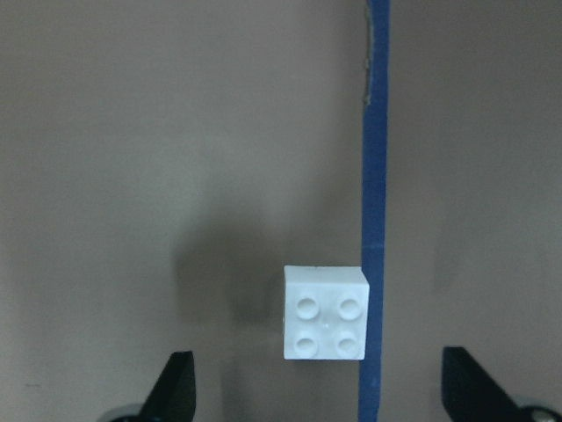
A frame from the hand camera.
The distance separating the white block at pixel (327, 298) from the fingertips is 2.5 cm.
